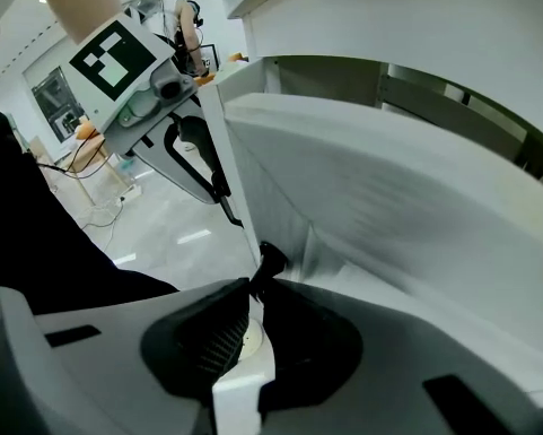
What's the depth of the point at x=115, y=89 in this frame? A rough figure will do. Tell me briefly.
Around 75 mm.

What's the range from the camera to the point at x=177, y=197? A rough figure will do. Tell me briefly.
Depth: 1017 mm.

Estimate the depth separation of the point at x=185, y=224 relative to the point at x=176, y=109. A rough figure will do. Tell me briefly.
Approximately 753 mm.

